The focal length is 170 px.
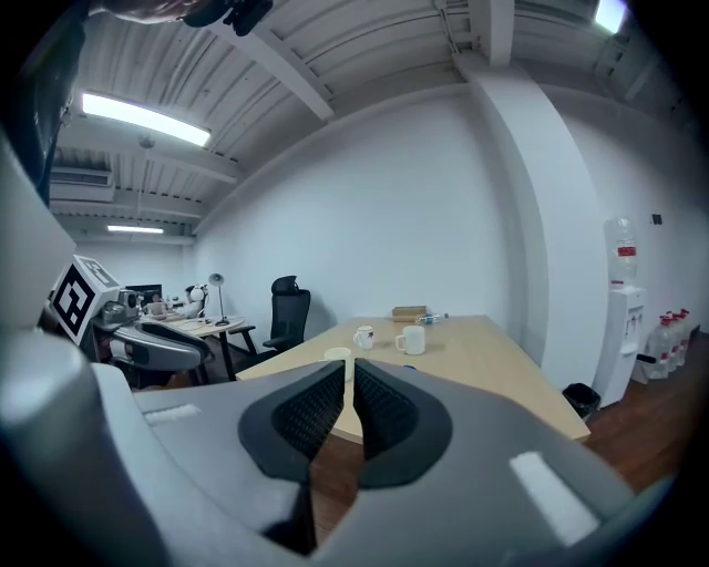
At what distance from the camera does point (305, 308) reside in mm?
1276

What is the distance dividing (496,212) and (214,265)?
3.87 metres

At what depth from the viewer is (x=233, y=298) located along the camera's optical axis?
88.58 inches

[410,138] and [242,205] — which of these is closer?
[410,138]

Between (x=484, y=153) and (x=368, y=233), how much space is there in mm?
1053

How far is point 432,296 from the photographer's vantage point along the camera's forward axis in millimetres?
1071

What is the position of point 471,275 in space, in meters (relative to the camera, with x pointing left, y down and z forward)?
(-0.760, -0.028, 0.949)

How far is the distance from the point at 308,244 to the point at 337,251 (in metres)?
0.33

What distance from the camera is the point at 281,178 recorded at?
1.67 metres

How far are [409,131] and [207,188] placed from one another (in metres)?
3.34

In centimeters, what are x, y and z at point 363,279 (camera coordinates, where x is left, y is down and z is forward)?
(-8.2, 0.0, 130.0)

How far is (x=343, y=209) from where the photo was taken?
1341 millimetres

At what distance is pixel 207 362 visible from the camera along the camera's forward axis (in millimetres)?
1993

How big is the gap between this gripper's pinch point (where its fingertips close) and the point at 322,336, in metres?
0.90

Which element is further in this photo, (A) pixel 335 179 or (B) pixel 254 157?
(B) pixel 254 157

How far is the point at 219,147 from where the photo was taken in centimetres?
148.2

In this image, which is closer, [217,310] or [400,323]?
[400,323]

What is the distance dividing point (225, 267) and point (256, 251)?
3.243ft

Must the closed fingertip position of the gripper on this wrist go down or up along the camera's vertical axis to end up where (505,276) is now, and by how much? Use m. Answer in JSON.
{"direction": "up", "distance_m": 0.074}

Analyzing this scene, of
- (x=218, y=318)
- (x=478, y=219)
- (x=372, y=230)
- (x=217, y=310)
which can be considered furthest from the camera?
(x=217, y=310)

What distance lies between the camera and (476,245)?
921mm

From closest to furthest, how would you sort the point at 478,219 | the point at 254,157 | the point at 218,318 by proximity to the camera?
the point at 478,219
the point at 218,318
the point at 254,157

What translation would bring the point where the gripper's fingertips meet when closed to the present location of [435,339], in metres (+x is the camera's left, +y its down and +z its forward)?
(-0.385, 0.222, 0.591)

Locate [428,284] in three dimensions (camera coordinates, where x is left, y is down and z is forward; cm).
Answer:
(-50.9, 3.0, 108.3)

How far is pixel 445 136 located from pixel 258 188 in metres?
2.16

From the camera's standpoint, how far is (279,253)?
1707mm

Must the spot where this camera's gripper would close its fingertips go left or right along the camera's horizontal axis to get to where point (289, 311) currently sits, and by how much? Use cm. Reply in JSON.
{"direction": "left", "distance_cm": 53.1}
